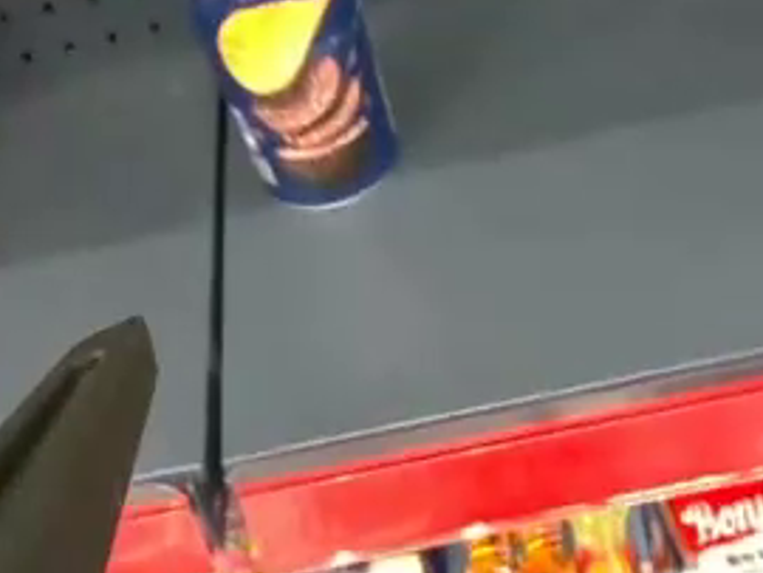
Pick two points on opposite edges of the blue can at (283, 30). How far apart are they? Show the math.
True span ≈ 5.9 cm
Edge pixels: (209, 48), (360, 12)
Span in the image = sqrt((360 - 209)^2 + (48 - 12)^2) = 155 px
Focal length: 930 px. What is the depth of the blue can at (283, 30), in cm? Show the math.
Distance from the camera = focal length * true span / span in the image = 930 * 5.9 / 155 = 35.4 cm
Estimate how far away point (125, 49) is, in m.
0.50
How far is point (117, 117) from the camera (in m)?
0.47
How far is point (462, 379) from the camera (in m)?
0.34
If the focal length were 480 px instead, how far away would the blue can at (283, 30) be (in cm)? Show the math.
Distance from the camera = focal length * true span / span in the image = 480 * 5.9 / 155 = 18.3 cm
